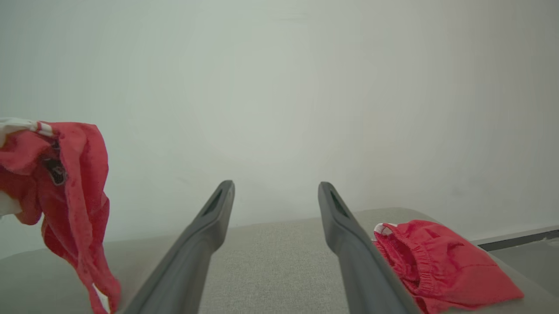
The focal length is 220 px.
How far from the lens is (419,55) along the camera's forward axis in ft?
1.927

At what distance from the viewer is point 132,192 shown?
25.04 inches

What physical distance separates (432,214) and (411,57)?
1.628 ft

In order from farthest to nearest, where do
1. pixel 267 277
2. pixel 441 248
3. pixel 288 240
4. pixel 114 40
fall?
pixel 114 40 > pixel 288 240 > pixel 267 277 > pixel 441 248

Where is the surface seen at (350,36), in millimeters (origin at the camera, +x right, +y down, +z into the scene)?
(196, -331, 573)

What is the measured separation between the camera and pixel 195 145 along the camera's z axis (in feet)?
2.015

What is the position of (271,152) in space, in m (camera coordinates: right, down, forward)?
(-0.018, -0.014, 0.626)

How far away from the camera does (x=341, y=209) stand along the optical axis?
90 mm

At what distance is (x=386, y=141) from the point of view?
2.071 ft

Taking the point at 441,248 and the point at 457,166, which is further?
the point at 457,166

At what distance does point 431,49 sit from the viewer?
58.5cm

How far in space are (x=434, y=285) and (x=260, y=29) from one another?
626mm

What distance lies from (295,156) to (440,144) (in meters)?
0.446

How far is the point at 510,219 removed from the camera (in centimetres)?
71.2

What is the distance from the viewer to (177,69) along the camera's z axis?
0.573 meters

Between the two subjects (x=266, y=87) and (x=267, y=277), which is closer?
(x=267, y=277)

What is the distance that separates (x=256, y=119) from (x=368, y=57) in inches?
13.96
